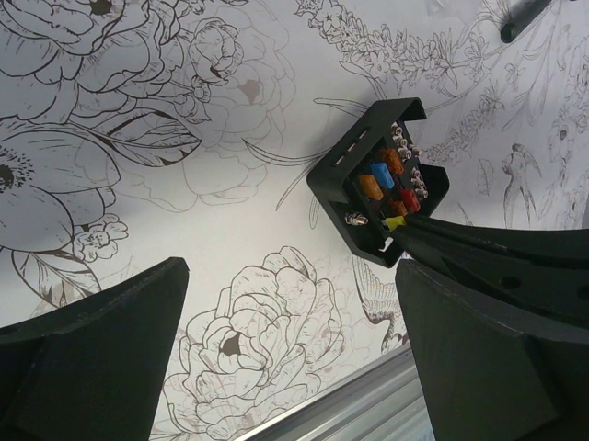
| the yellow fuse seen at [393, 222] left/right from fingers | right by 0.072 metres |
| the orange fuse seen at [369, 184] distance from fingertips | 0.101 metres |
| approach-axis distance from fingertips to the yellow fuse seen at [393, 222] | 0.072 metres |
